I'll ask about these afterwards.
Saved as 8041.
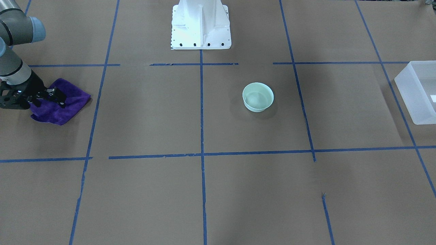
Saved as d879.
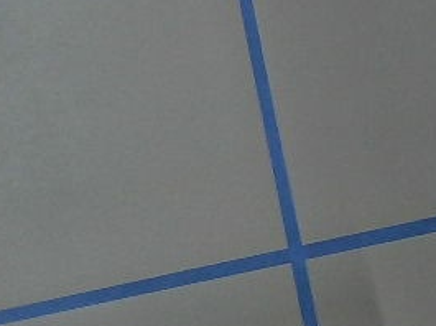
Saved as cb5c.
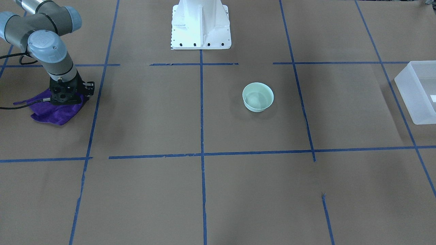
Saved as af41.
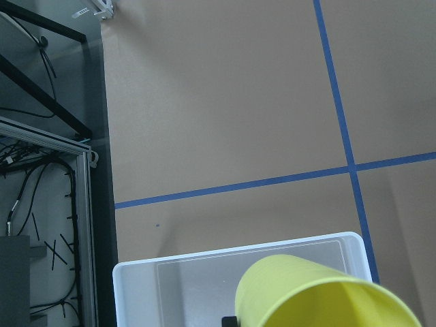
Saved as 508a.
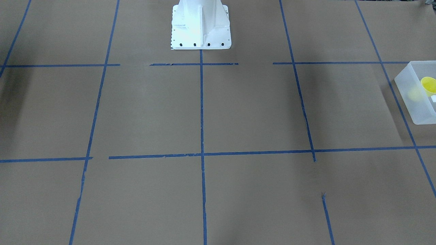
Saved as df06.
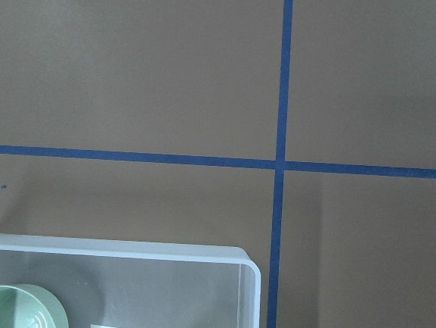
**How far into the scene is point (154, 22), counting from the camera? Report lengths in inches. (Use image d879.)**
22.8

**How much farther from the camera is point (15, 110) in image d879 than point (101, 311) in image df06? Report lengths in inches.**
8.2

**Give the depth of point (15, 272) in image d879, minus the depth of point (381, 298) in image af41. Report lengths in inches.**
15.8

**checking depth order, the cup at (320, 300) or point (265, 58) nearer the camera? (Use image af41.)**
cup at (320, 300)

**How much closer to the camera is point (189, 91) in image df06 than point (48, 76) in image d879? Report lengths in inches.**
7.8

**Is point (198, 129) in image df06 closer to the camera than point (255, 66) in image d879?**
yes

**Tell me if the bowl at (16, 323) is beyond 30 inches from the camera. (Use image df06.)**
no

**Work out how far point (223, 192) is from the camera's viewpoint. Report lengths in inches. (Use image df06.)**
15.3

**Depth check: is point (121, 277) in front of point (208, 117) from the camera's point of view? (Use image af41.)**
yes

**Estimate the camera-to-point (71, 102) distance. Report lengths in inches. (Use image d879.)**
23.0

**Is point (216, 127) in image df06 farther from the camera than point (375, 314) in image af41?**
yes

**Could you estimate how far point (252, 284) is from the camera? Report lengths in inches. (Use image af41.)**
6.9

